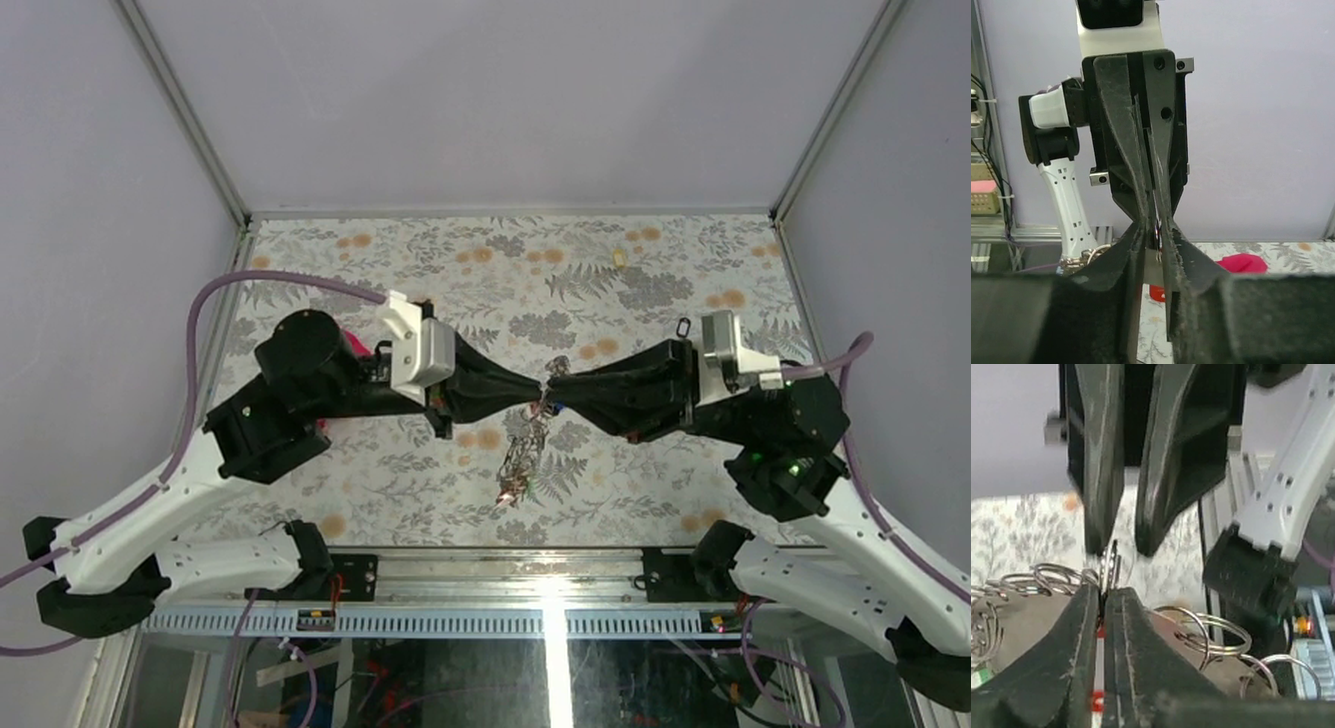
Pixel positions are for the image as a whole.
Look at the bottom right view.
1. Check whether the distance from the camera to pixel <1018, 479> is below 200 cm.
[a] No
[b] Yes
b
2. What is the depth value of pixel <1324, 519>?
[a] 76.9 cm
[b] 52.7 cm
a
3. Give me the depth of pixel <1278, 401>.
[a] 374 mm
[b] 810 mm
b
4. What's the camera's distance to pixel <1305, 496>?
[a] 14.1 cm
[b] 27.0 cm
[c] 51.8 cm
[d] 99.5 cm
c
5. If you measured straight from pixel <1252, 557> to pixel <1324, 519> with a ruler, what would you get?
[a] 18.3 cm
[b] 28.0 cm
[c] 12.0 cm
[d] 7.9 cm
b
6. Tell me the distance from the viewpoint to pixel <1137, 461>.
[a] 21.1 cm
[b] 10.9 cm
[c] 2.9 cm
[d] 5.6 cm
a
